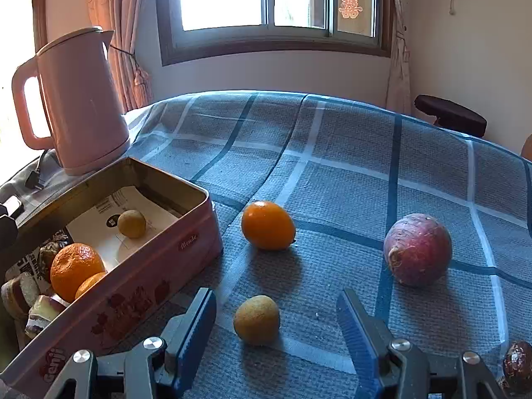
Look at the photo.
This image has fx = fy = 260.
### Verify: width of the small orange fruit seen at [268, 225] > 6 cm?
no

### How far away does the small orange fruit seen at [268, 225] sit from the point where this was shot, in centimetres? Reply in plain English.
The range from the camera to the small orange fruit seen at [268, 225] is 18.3 cm.

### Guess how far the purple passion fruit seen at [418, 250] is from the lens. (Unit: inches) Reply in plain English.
The camera sees the purple passion fruit seen at [418, 250] at a depth of 5.6 in.

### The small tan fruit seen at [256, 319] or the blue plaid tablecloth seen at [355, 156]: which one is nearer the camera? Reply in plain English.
For the small tan fruit seen at [256, 319] versus the blue plaid tablecloth seen at [355, 156], closer to the camera is the small tan fruit.

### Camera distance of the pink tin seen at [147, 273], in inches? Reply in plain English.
The range from the camera to the pink tin seen at [147, 273] is 5.5 in.

